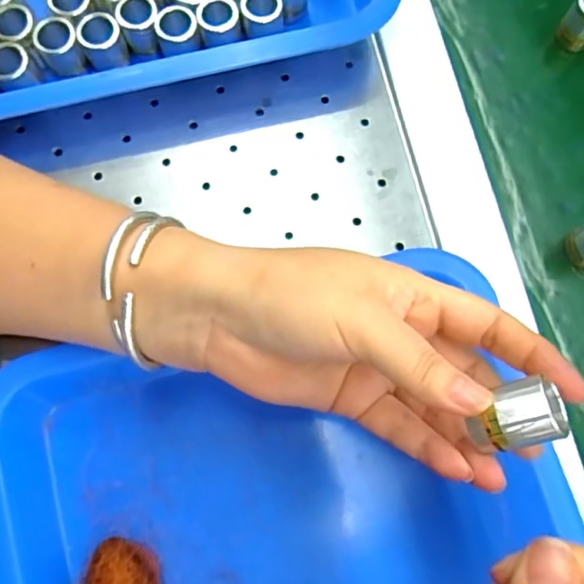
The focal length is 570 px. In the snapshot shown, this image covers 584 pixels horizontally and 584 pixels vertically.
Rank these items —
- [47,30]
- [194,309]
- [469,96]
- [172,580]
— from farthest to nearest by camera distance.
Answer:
[469,96] > [47,30] > [172,580] > [194,309]

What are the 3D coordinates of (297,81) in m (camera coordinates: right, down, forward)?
(0.003, -0.127, 0.346)

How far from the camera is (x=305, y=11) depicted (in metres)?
0.342

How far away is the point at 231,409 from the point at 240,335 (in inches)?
3.48

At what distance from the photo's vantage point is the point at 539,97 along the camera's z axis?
354mm

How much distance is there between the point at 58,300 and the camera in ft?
0.799

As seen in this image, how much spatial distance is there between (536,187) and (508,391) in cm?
18.0

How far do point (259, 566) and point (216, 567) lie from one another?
21 millimetres

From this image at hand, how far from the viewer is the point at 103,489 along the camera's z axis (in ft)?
0.932

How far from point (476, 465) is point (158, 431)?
0.522 feet

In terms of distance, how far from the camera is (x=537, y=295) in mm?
319

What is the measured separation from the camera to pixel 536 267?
322 millimetres

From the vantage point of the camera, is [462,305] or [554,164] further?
[554,164]

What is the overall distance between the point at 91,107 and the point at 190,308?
0.178 metres

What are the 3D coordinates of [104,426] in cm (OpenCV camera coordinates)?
(-9.5, 6.8, 29.0)

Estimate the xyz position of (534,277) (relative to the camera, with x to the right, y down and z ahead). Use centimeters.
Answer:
(13.7, -0.8, 32.1)

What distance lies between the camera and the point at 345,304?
203 millimetres

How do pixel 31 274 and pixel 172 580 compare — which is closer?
pixel 31 274

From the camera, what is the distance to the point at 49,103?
0.312 metres

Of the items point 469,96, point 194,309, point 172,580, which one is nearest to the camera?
point 194,309

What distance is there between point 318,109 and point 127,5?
12.5cm

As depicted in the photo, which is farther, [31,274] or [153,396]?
[153,396]

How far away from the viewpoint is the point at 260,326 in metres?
0.209
